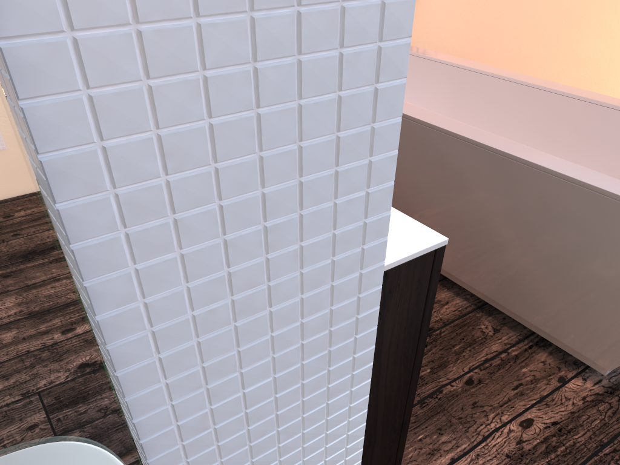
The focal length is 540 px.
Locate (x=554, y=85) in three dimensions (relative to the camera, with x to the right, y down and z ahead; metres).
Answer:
(1.01, -0.70, 2.22)

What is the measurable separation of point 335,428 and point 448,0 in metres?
4.55

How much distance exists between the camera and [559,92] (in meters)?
2.15

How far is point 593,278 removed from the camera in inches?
60.6

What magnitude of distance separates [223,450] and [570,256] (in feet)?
4.88

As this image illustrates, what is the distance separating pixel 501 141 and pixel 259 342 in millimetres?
1583

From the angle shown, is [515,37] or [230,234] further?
[515,37]

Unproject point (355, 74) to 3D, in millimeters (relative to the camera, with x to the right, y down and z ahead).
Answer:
(20, -78, 234)

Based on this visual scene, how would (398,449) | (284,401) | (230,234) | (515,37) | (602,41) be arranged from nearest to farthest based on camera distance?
(230,234), (284,401), (398,449), (602,41), (515,37)

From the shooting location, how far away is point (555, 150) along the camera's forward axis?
2.24 metres

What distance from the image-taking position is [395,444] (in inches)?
45.5

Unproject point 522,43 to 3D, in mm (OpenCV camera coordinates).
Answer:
(1536, -1520, 3872)

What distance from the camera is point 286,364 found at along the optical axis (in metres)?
0.32

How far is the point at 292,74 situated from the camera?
0.22m

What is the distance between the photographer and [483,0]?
402 cm

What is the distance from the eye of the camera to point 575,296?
5.32 feet

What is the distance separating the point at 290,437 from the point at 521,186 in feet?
4.73

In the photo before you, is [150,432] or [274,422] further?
[274,422]

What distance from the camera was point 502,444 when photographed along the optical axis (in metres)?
1.56

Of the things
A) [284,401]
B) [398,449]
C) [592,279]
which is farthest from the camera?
[592,279]

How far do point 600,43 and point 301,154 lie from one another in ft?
12.9

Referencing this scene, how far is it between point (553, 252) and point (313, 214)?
1.54 m

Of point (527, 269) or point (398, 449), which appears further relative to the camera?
point (527, 269)
